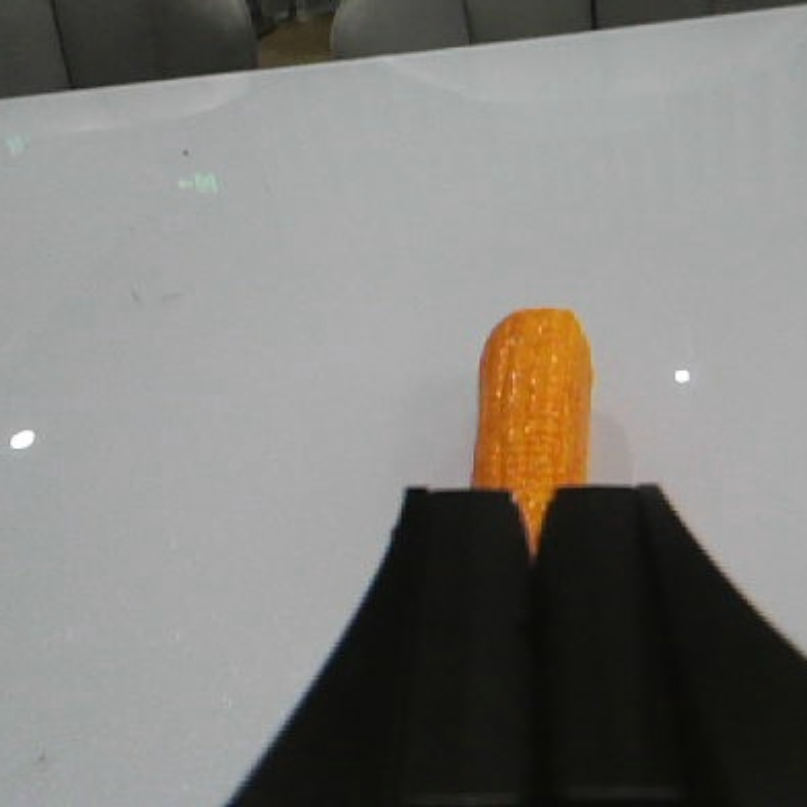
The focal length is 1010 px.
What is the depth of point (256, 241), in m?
0.59
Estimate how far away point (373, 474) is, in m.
0.40
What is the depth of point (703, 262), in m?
0.51
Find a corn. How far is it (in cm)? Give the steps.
Location: (536, 373)
Edges: (480, 424), (587, 431)
Span in the image = √((587 - 480)² + (431 - 424)²) = 107 px
True span ≈ 3.7 cm
Depth = focal length × true span / span in the image = 1010 × 3.7 / 107 = 34.9 cm
